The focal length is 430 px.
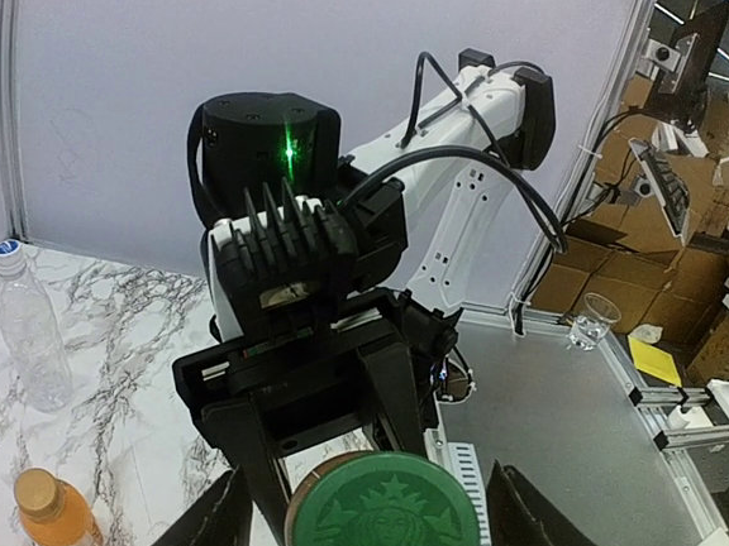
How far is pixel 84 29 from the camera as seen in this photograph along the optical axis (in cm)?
50.7

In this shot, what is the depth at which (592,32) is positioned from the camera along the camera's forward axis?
0.54 metres

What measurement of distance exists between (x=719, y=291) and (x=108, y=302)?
10.960 feet

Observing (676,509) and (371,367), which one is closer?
(371,367)

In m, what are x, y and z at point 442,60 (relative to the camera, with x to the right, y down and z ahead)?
(0.115, -0.316, 0.573)

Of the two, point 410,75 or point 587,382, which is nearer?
point 410,75

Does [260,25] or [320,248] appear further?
[260,25]

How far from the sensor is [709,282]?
7.410 ft

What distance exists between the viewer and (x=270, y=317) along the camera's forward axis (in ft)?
0.44

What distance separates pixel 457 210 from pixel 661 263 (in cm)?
239.7

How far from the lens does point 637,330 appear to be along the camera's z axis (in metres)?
2.44

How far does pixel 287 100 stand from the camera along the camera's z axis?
205 mm

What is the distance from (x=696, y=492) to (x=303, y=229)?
2.583 feet

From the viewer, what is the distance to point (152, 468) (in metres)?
0.39

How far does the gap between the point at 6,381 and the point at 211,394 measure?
1.555ft

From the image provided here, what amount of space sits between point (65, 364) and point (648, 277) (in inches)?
108.48

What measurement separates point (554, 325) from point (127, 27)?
96.4cm

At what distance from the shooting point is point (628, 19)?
52.3 cm

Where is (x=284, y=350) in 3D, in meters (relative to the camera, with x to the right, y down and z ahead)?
(-0.031, 0.030, 0.161)

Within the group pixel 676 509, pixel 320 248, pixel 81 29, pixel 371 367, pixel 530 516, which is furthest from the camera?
pixel 81 29

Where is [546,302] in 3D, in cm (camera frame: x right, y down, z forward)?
(104.0, 17.1, 229.8)

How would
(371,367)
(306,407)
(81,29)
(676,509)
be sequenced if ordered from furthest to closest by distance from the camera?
(81,29) > (676,509) > (306,407) > (371,367)

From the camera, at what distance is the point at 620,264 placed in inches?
84.90
